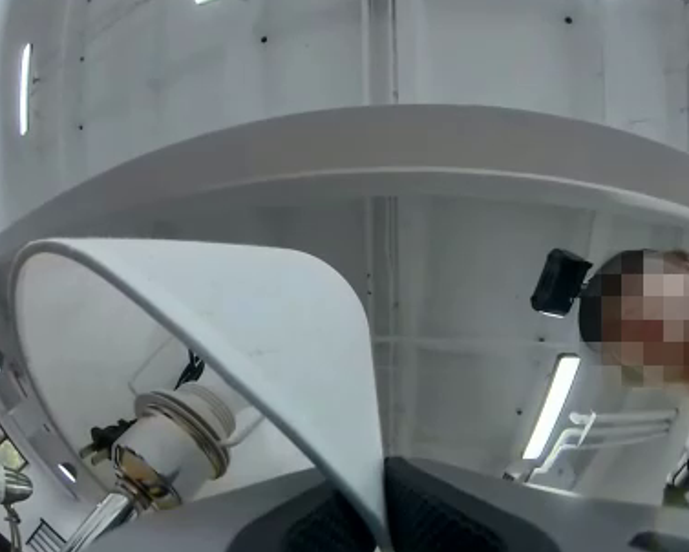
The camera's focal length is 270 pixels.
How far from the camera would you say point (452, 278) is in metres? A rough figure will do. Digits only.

2.2

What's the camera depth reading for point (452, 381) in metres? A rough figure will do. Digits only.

2.4

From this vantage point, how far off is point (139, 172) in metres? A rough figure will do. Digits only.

1.2

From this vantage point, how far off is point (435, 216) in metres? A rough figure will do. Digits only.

2.1

